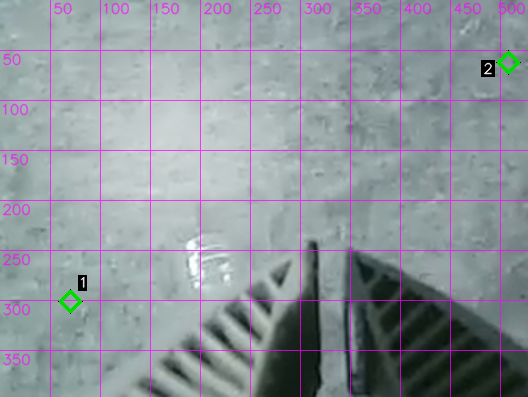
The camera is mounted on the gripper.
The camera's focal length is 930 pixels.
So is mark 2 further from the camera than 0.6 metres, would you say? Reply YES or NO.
NO

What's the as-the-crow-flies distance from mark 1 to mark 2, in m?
0.16

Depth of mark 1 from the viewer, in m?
0.29

